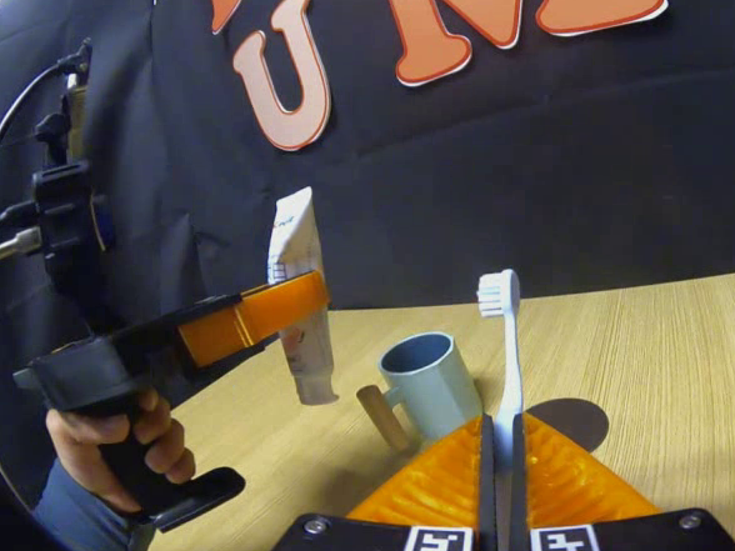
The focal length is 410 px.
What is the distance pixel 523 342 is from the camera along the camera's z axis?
17.73 inches

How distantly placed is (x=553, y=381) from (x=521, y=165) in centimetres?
30.0

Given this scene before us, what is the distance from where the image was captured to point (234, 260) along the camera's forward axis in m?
0.949

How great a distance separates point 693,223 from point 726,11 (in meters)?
0.295

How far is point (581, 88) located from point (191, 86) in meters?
0.865

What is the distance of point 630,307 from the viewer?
1.348ft

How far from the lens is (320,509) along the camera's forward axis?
0.307 metres

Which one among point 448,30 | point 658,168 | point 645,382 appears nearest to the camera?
point 645,382

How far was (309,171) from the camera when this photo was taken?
2.296ft

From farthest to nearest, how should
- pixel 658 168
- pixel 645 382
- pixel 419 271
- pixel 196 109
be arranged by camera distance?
pixel 196 109, pixel 419 271, pixel 658 168, pixel 645 382

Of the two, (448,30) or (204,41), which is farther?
(204,41)

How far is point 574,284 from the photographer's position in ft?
1.650

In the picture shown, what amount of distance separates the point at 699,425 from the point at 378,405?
261 mm

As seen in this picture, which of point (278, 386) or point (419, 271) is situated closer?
point (278, 386)

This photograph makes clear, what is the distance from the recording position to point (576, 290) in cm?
50.5

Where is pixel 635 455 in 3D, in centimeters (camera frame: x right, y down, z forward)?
(18.3, 16.1, 22.1)

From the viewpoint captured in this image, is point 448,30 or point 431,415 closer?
point 431,415

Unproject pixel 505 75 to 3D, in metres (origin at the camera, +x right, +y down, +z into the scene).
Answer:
(0.150, -0.272, 0.403)

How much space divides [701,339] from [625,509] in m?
0.349

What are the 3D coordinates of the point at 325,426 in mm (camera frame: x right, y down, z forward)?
(-60, 197, 438)

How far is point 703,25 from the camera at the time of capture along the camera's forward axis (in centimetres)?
21.9

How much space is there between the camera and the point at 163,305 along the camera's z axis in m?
0.956

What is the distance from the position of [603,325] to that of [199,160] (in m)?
0.930
